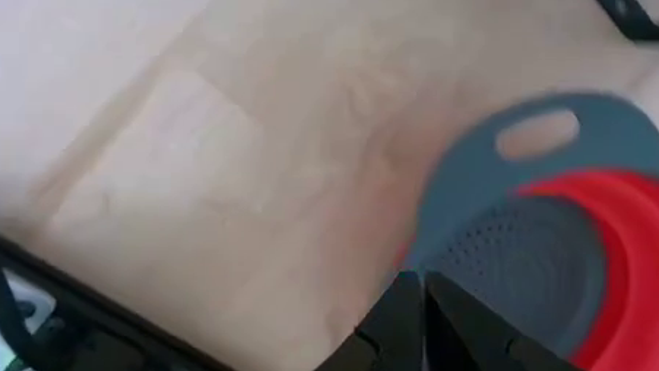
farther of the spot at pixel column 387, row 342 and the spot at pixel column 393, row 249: The spot at pixel column 393, row 249
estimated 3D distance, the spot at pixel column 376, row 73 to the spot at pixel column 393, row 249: 0.10 metres
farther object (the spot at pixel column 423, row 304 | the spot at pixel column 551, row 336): The spot at pixel column 551, row 336
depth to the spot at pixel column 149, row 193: 0.24 metres
